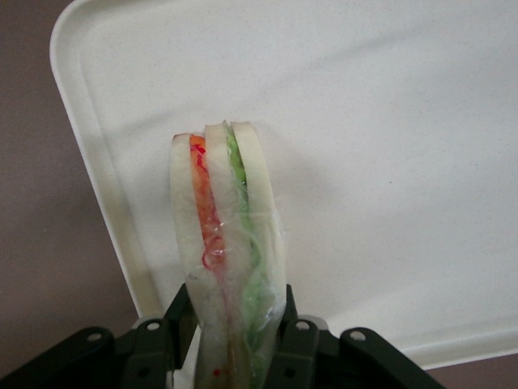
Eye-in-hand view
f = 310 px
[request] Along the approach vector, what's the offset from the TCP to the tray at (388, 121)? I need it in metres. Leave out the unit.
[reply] 0.038
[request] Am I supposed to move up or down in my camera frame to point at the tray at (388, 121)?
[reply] up
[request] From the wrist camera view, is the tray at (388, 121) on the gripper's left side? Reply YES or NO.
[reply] NO
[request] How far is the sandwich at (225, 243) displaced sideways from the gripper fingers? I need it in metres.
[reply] 0.003 to the left
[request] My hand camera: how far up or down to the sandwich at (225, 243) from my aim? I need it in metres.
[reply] 0.038 up
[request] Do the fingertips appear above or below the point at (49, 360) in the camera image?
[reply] above
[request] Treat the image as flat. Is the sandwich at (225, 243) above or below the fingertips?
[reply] above
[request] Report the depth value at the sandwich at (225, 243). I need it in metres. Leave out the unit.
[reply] 0.133
